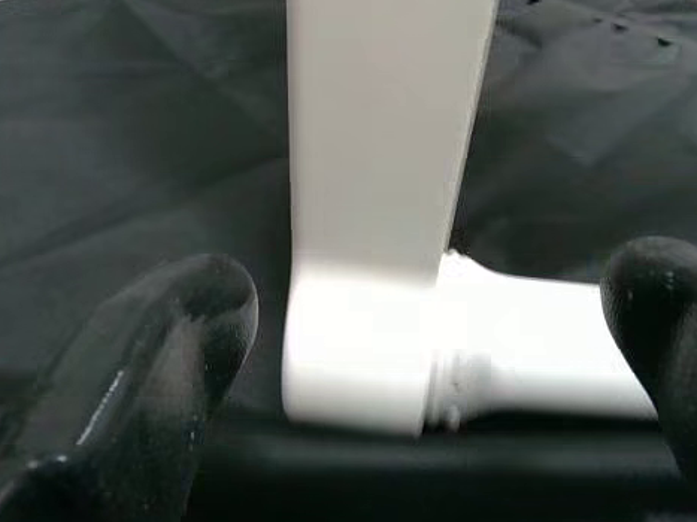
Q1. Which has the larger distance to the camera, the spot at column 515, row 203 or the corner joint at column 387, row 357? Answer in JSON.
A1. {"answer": "spot at column 515, row 203"}

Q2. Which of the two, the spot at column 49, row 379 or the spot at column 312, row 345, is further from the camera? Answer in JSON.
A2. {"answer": "spot at column 312, row 345"}

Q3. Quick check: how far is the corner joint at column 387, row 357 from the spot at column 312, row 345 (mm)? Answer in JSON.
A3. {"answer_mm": 19}

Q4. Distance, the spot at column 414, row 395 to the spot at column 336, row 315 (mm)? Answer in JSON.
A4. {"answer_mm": 30}

